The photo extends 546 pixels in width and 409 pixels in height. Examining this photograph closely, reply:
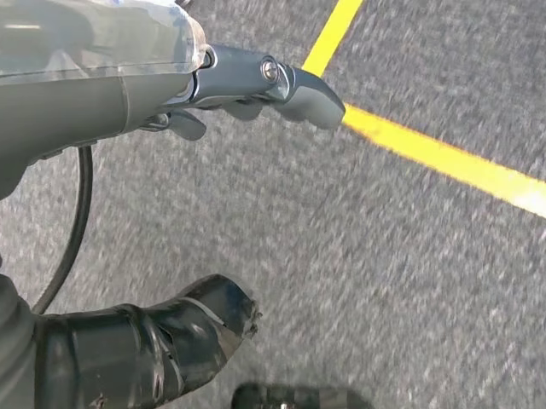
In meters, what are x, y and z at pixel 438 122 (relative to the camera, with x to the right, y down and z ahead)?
(0.278, -0.139, 0.642)

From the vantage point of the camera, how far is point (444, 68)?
0.657 m

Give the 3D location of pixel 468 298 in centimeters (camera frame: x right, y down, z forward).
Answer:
(29.5, 14.3, 58.0)

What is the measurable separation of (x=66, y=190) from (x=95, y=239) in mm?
147

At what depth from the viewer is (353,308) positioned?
622 millimetres

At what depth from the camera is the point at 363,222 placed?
644 millimetres

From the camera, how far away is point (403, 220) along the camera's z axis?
0.628 m

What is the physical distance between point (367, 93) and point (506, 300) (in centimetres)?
40.3

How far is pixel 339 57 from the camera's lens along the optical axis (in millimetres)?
716

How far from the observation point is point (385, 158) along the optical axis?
25.80 inches

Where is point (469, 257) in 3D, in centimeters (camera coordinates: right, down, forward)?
(30.1, 8.2, 59.0)

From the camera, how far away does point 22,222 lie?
85.5 centimetres

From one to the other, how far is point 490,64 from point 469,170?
0.612 ft

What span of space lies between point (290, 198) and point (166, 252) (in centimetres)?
27.7

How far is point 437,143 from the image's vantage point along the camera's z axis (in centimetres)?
63.6

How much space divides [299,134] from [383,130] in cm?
15.0

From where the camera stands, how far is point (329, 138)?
2.264 ft

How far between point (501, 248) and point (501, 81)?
273mm
